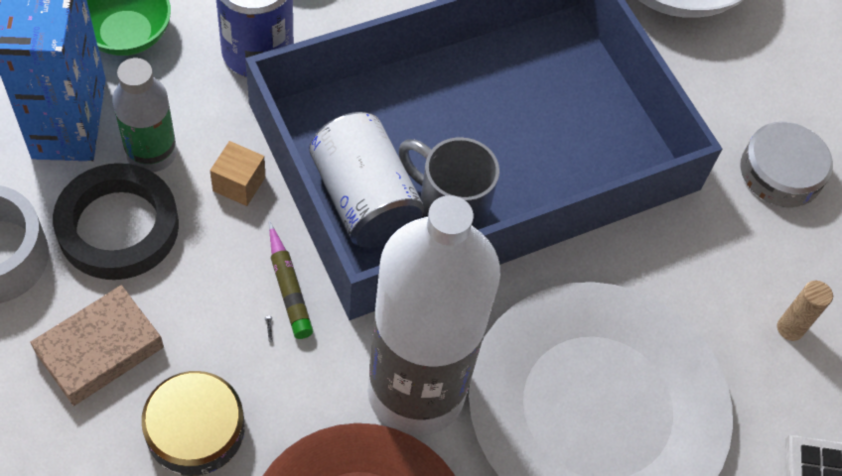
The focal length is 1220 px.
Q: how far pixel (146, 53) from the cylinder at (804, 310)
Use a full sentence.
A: The cylinder at (804, 310) lies at a distance from pixel (146, 53) of about 0.692 m.
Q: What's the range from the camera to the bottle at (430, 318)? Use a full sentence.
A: Judging by eye, the bottle at (430, 318) is 0.867 m from the camera.
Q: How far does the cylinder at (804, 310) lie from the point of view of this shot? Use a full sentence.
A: Looking through the camera, the cylinder at (804, 310) is about 1.096 m away.
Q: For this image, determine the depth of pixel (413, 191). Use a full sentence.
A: Relative to the camera, pixel (413, 191) sits at a depth of 1.119 m.
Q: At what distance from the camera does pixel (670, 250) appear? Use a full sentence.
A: From the viewpoint of this photo, pixel (670, 250) is 1.184 m away.
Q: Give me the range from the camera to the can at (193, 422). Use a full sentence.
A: Measured from the camera, the can at (193, 422) is 1.025 m away.
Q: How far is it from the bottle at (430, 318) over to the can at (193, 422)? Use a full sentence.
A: The actual distance between the bottle at (430, 318) and the can at (193, 422) is close to 0.271 m.
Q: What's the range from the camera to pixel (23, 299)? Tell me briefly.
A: The distance between the lens and pixel (23, 299) is 1.106 m.
